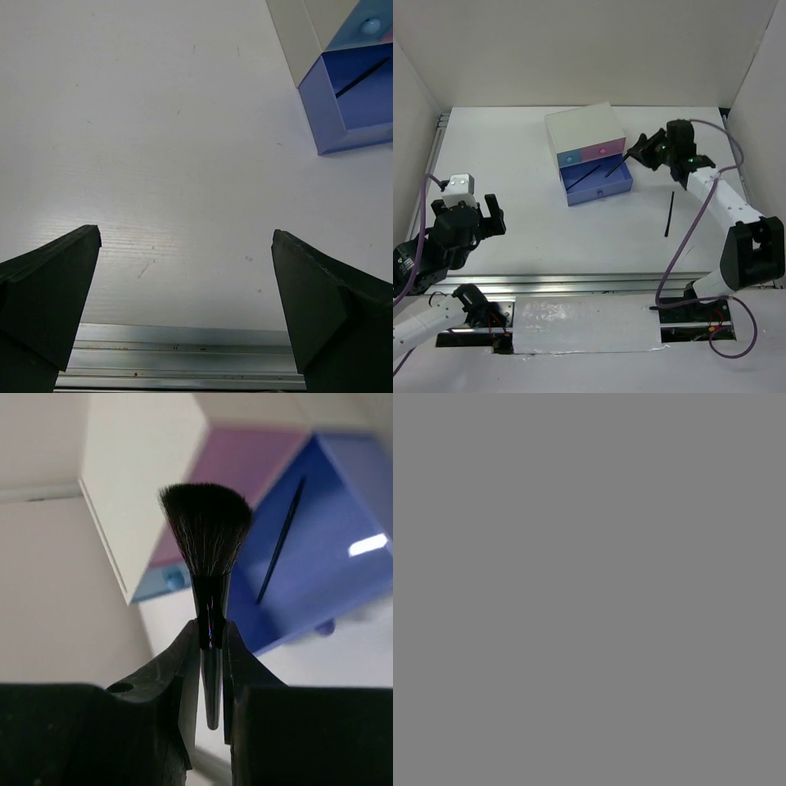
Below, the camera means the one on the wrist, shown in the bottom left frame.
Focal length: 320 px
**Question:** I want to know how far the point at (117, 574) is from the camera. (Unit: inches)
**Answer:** Depth: 14.6 inches.

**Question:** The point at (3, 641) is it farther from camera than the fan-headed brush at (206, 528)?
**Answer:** yep

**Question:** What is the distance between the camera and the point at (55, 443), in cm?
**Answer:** I'd estimate 66.7 centimeters.

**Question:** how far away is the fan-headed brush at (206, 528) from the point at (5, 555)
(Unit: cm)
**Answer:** Close to 81.5 centimeters.

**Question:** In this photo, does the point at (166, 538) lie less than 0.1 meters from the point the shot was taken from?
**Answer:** nope

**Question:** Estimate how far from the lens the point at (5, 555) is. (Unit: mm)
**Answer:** Roughly 780 millimeters from the viewpoint.

